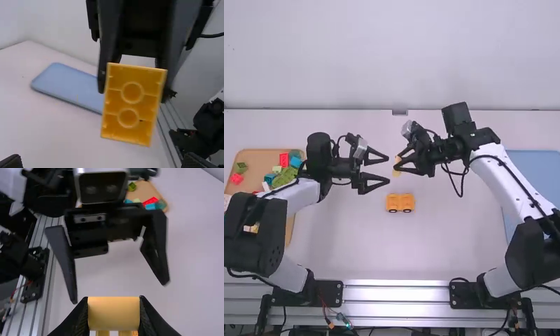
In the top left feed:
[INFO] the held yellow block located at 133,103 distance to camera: 9.6 cm.
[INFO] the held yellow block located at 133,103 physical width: 3.2 cm.
